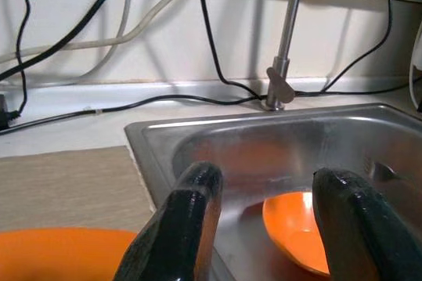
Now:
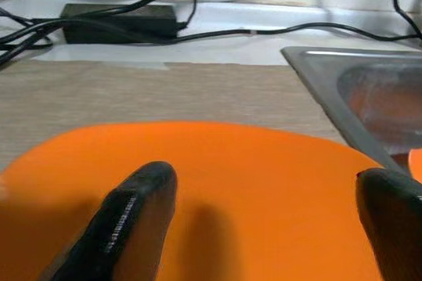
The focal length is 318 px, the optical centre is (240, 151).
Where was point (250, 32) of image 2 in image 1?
[95, 112]
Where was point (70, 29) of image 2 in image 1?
out of view
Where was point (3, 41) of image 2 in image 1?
out of view
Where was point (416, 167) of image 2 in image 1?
[270, 215]
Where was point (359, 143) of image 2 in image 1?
hidden
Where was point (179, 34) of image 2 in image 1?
[13, 123]
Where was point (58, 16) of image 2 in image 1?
out of view
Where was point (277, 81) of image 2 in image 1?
[110, 164]
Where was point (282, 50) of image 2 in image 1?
[125, 127]
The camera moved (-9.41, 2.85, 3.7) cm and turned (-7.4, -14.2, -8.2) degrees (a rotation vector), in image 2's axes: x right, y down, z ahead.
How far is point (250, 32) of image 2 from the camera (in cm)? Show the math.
Same point in image 1: (95, 112)
Lens distortion: small
Without the rotation = (95, 112) rotated by (7.4, 14.2, 8.2) degrees = (189, 60)
Disparity in x = 189 - 250 = -61 px
Pixels from centre = 189 - 240 = -51 px
Depth = (focal length * move right - pixels from centre * move ahead) / disparity = (318 * (-9.41) - (-51) * 3.7) / (-61) = (-2992.38 - (-188.7)) / (-61) = -2803.68 / (-61) = 46.0 cm
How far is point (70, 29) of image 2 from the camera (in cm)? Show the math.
Same point in image 1: out of view, so can't triangulate
Estimated depth ~ 36.6 cm
